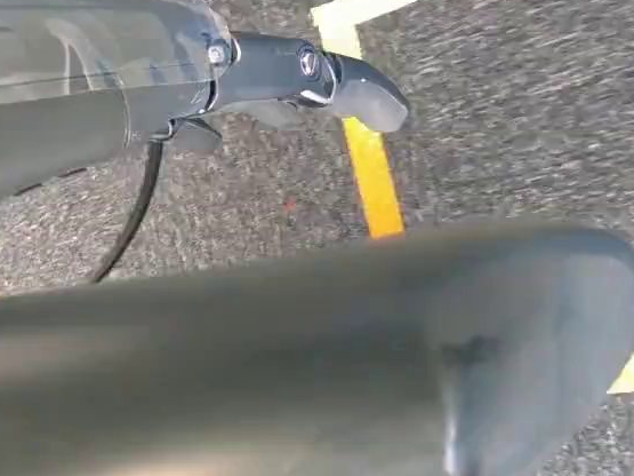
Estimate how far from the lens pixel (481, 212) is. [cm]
Approximately 58.0 centimetres.
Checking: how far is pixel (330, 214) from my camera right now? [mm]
It's roughly 627 millimetres from the lens.
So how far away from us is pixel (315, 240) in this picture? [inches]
It's about 25.0 inches away.
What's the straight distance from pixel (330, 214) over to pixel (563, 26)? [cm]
Around 32.3 centimetres, point to point.
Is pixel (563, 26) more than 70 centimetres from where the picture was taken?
no
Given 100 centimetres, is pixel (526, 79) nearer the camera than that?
yes
